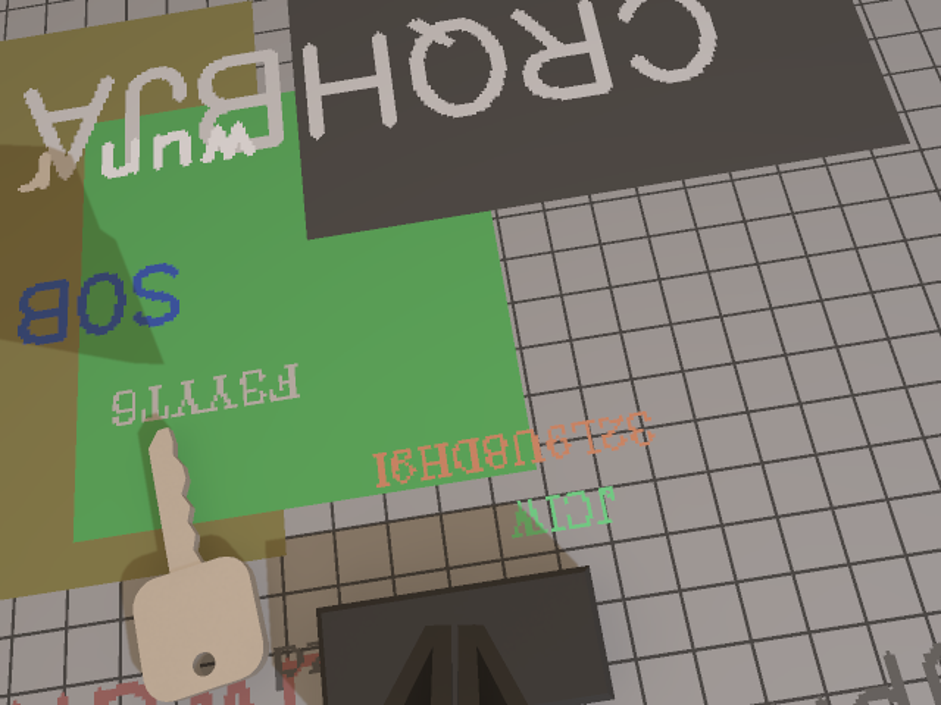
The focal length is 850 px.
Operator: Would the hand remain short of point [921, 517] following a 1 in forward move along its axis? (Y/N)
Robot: Y
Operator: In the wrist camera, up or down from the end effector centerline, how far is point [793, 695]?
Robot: Down 1.4 in
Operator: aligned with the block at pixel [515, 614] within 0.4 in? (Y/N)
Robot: N
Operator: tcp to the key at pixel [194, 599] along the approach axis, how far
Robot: Roughly 2.1 in
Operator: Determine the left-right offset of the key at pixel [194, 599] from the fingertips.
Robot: Left 1.8 in
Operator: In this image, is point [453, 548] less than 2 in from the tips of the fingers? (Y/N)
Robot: N
